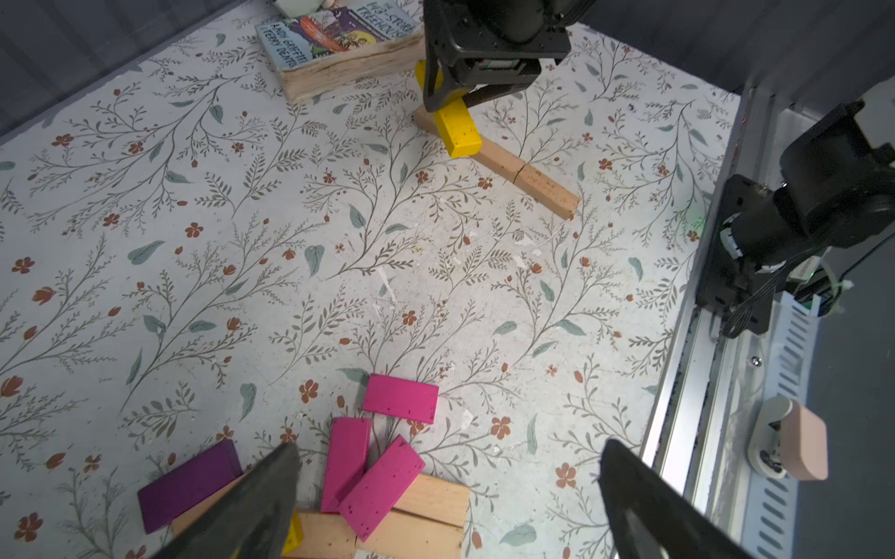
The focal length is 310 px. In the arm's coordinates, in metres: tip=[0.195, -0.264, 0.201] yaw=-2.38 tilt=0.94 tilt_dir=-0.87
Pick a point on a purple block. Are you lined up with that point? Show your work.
Purple block: pixel (189, 484)
Spot straight below the gripper: (429, 451)
Gap right in the image ≈ -0.173 m
Gap up in the image ≈ -0.019 m
Image right, in the arm's axes = (cos(yaw), sin(yaw)) = (cos(-2.38), sin(-2.38)) = (-0.724, -0.690)
Image up, in the arm's axes = (-sin(yaw), cos(yaw)) = (0.690, -0.724)
Move = gap right × image right + gap up × image up = -0.173 × (-0.724, -0.690) + (-0.019) × (0.690, -0.724) = (0.112, 0.133) m
Target = tip + move = (0.195, -0.264) + (0.112, 0.133) = (0.307, -0.131) m
Length of the move = √(0.112² + 0.133²) = 0.174 m
Lined up (within 0.02 m)? 0.174 ≥ 0.02, so no
